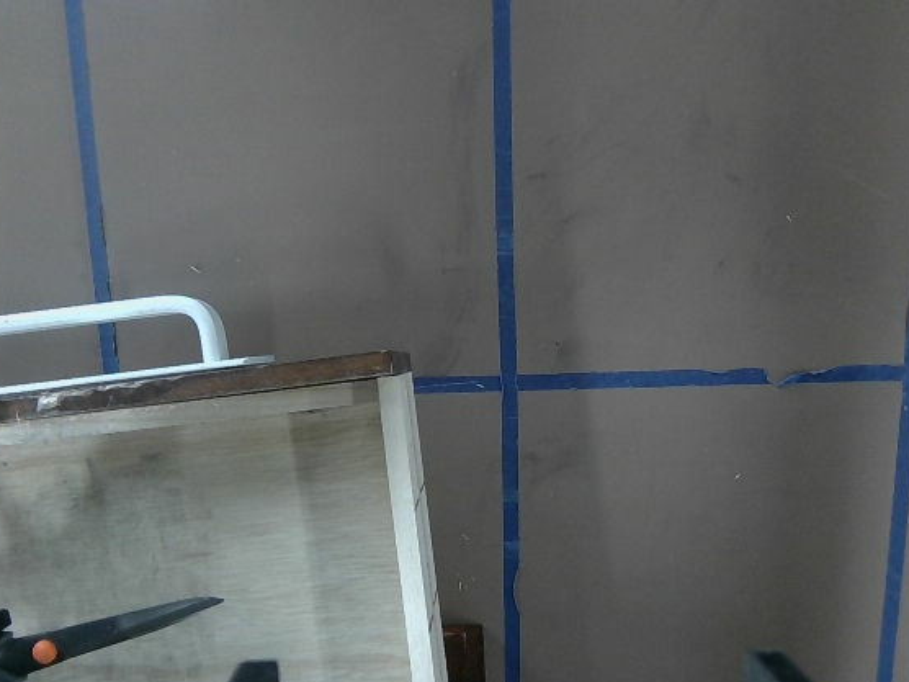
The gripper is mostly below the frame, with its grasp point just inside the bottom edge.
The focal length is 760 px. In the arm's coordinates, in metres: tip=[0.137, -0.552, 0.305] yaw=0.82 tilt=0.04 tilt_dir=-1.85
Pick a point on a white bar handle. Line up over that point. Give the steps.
White bar handle: pixel (169, 303)
Going straight down, the gripper lands at: (491, 428)
Error right in the image ≈ -0.135 m
Error up in the image ≈ 0.079 m
Image right, in the arm's axes = (cos(yaw), sin(yaw)) = (cos(0.82), sin(0.82)) = (0.682, 0.731)
Image up, in the arm's axes = (-sin(yaw), cos(yaw)) = (-0.731, 0.682)
Move = error right · image right + error up · image up = -0.135 · (0.682, 0.731) + 0.079 · (-0.731, 0.682) = (-0.150, -0.045) m
Goal = tip + move = (0.137, -0.552) + (-0.150, -0.045) = (-0.013, -0.597) m
Length of the move = √((-0.150)² + (-0.045)²) = 0.157 m
Lined up to begin with (within 0.02 m)? 0.157 ≥ 0.02, so no
